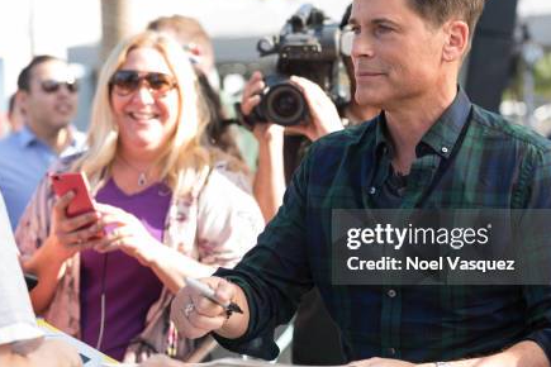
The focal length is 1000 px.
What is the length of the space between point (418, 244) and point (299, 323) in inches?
47.9

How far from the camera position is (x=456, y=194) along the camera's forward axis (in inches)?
95.4

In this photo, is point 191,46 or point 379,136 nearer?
point 379,136

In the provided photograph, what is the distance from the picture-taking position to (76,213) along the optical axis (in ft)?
10.7

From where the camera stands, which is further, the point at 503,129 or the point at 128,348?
the point at 128,348

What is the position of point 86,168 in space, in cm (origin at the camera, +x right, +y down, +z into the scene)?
(-72, -6, 378)

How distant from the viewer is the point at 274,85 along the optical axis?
3.83 metres

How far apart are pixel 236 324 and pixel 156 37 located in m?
1.74

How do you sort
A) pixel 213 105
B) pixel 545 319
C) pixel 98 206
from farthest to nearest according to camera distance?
pixel 213 105, pixel 98 206, pixel 545 319

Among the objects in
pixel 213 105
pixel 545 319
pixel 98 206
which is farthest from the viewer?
pixel 213 105

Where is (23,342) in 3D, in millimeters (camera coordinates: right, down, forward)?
(-467, 294, 1852)

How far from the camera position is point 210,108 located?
4229 millimetres

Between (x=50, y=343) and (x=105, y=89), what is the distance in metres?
2.04

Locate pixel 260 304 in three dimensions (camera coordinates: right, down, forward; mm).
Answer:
(-39, 307, 2541)

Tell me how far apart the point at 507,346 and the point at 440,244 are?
284 millimetres

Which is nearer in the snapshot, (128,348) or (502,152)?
(502,152)

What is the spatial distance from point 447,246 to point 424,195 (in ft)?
0.44

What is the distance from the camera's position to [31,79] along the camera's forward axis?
6.21m

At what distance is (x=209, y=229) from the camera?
3560mm

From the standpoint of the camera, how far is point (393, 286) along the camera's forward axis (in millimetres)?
2428

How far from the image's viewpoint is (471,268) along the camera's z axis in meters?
2.38

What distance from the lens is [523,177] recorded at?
92.9 inches

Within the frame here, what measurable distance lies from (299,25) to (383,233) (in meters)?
1.78
